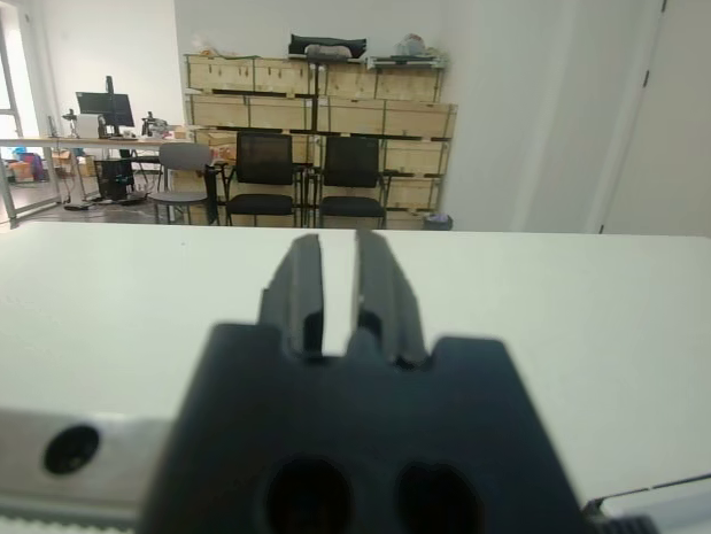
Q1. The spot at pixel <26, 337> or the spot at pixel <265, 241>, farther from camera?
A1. the spot at pixel <265, 241>

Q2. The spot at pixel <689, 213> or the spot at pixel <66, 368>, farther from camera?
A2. the spot at pixel <689, 213>

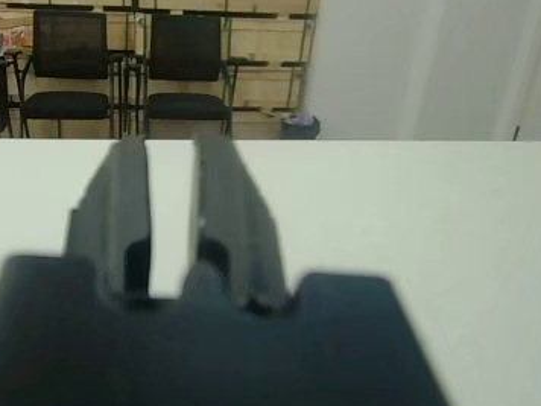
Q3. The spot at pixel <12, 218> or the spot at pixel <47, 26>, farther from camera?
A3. the spot at pixel <47, 26>

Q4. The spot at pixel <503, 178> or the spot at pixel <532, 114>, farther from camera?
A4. the spot at pixel <532, 114>

